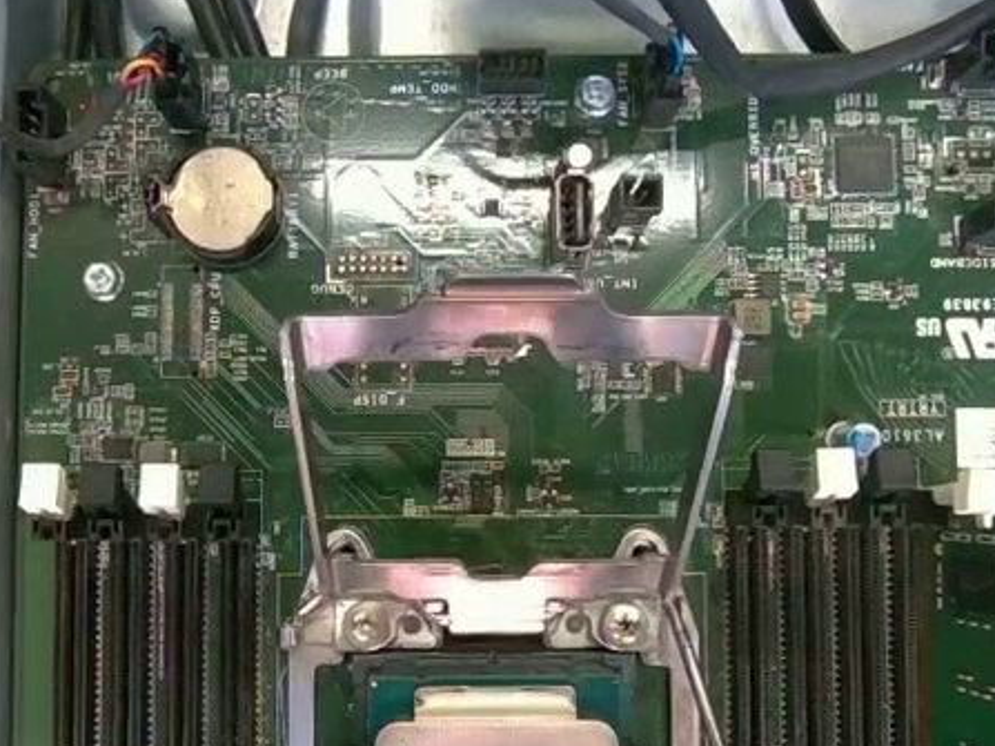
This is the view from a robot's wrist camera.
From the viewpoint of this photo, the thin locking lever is 16.1 centimeters away.
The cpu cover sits 16.6 centimeters from the camera.
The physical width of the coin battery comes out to 2.2 centimeters.
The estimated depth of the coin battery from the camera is 16.4 centimeters.
